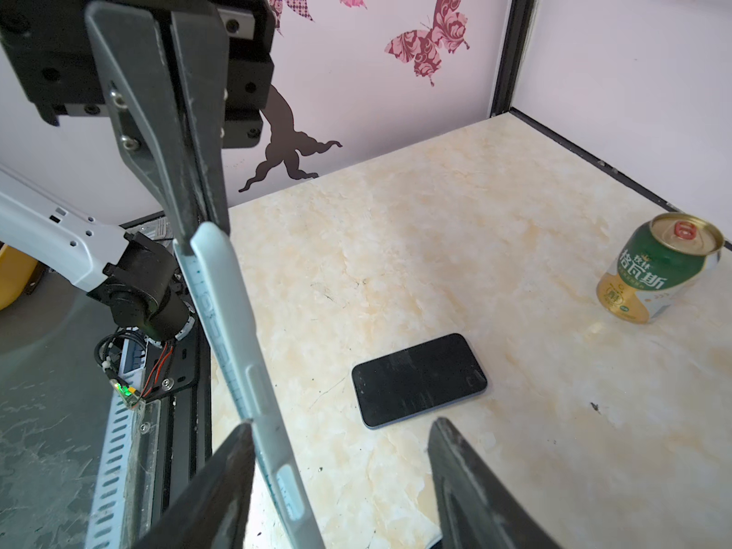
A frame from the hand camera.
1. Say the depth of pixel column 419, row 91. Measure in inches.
26.7 in
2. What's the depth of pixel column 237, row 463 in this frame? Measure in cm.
7.8 cm
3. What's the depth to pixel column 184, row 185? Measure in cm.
10.1 cm
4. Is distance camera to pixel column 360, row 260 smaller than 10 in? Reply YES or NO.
NO
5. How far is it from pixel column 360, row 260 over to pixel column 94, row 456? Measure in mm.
414 mm
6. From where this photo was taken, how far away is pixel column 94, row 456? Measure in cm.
35.0 cm
